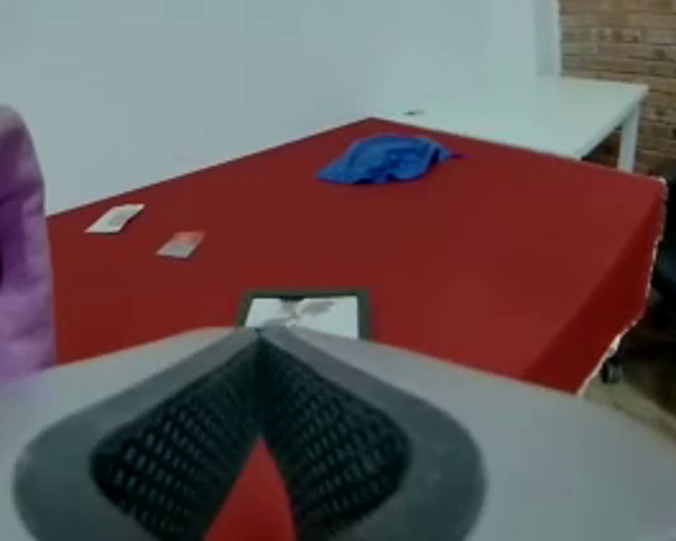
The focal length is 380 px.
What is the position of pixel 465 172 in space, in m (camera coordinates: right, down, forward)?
(0.258, -0.183, 0.757)

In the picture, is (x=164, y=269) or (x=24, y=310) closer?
(x=24, y=310)

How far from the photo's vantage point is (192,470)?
9.1cm

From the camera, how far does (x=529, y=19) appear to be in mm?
1314

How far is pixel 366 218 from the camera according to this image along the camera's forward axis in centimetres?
64.7

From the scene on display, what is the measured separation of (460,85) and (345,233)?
1.066 metres

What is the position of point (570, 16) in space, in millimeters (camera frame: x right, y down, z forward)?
(1068, -985, 1353)

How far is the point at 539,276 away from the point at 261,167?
0.634 m

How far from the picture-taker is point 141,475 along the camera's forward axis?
73 mm

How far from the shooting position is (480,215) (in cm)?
62.4

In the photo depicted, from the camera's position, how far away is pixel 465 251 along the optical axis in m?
0.552

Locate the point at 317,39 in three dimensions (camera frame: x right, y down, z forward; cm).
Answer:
(-3.6, -61.9, 92.4)

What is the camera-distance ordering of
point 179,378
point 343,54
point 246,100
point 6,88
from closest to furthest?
point 179,378
point 6,88
point 246,100
point 343,54

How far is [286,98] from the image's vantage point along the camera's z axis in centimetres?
95.1

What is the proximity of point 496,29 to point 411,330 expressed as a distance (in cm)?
149.8

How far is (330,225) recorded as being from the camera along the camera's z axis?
63.7cm

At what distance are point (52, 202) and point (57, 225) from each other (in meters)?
0.090

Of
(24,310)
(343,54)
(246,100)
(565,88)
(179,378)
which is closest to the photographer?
(179,378)

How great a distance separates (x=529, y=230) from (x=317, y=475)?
56.2 centimetres

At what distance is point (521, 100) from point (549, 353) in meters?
1.039

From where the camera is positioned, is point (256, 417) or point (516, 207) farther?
point (516, 207)

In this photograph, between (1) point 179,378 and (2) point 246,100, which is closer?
(1) point 179,378

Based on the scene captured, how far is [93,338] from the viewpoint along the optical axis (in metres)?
0.432
